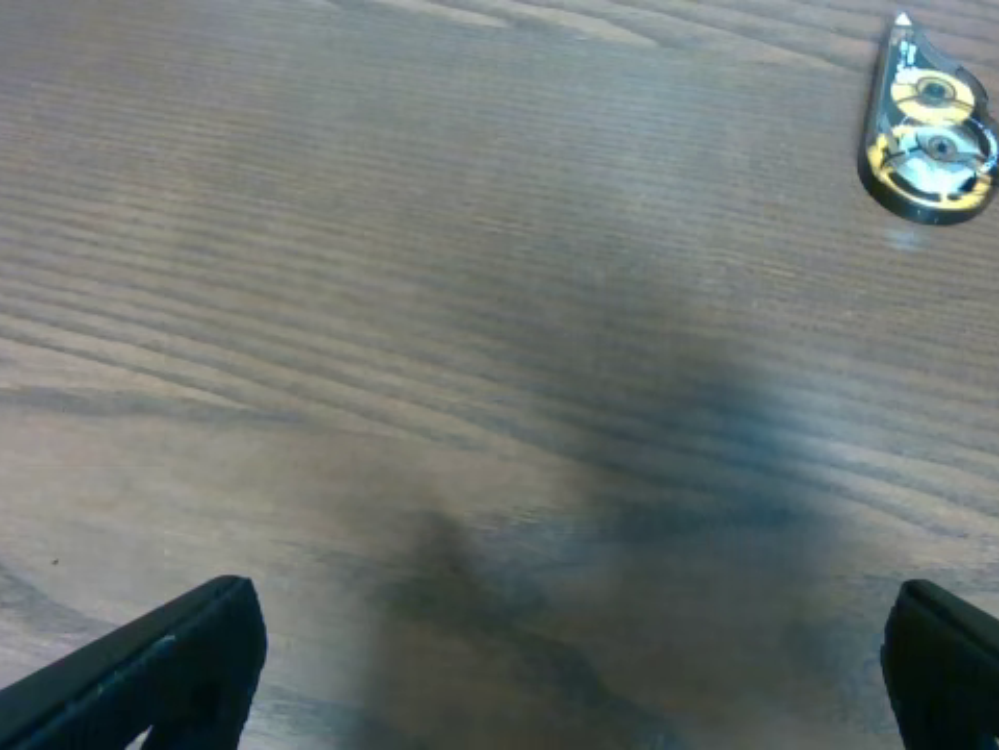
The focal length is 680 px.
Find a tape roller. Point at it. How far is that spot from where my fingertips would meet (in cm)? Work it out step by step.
Where the fingertips would meet: at (562, 615), depth ≈ 9.5 cm
Tape roller: at (935, 148), depth ≈ 22.5 cm
Ahead = object depth - fingertip depth = 22.5 - 9.5 = 13.0 cm
Right of the fingertips ≈ 12.4 cm
Down from the fingertips ≈ -11.0 cm
Straight-line distance = √(ahead² + right² + down²) = √(13.0² + 12.4² + (-11.0)²) = 21.1 cm
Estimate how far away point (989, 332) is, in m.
0.207
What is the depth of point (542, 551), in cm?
17.6
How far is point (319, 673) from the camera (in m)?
0.163
